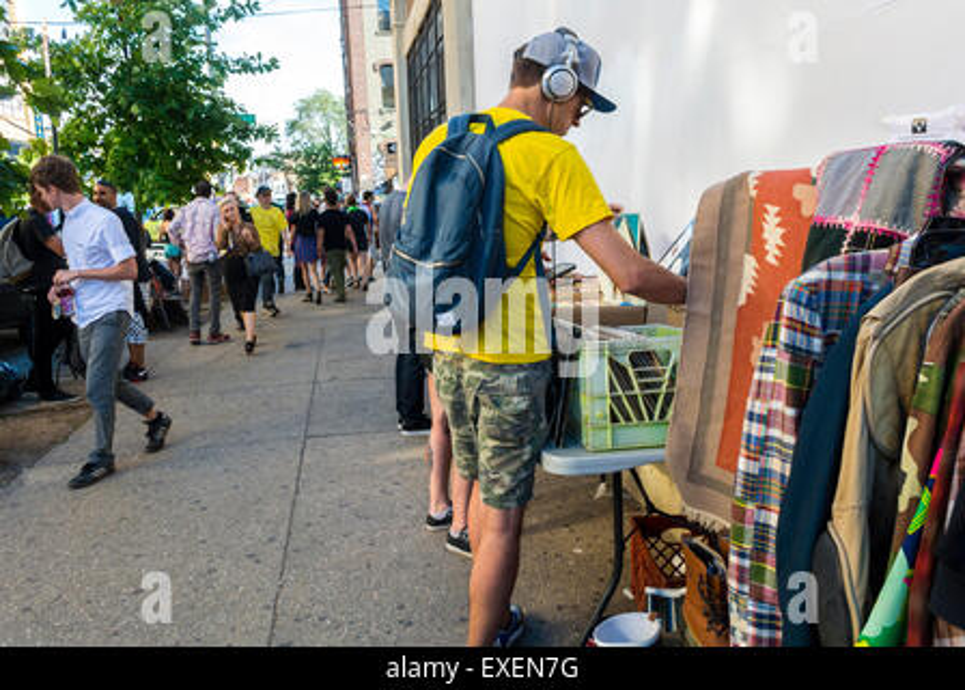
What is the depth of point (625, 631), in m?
2.54
